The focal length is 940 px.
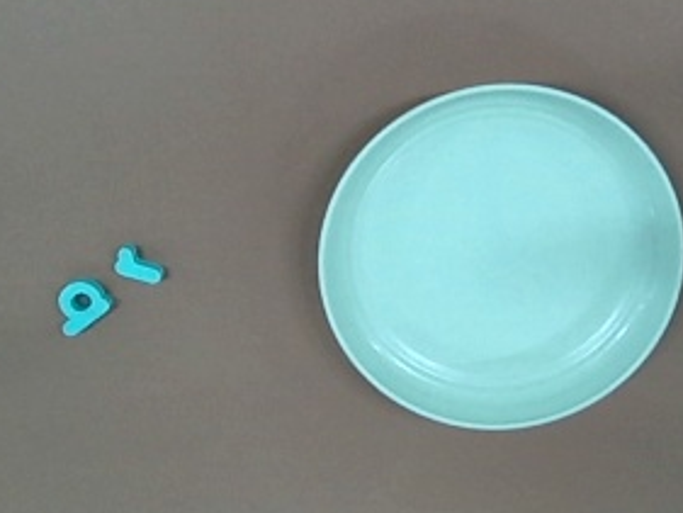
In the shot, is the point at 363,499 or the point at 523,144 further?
the point at 363,499

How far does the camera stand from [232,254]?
535 mm

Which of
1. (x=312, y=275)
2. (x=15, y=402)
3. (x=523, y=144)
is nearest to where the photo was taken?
(x=523, y=144)

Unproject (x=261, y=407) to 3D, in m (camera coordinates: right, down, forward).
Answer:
(-0.046, 0.088, 0.567)

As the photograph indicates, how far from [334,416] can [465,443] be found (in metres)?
0.081

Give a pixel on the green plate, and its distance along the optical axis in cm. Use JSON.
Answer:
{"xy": [504, 258], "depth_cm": 52.4}

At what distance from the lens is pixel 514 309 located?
53.5 centimetres

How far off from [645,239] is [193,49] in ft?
0.867

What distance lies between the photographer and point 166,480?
23.07 inches

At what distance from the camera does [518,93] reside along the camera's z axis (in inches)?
18.84

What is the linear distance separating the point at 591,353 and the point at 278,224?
193 mm

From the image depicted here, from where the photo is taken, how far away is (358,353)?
1.724 ft

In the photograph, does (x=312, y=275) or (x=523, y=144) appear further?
(x=312, y=275)

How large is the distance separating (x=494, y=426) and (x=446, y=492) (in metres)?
0.069

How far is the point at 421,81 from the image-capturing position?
496 millimetres

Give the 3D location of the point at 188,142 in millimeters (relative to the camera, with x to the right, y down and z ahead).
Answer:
(-81, -62, 514)

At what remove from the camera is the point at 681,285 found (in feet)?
1.728

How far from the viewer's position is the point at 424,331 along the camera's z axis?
1.773 feet
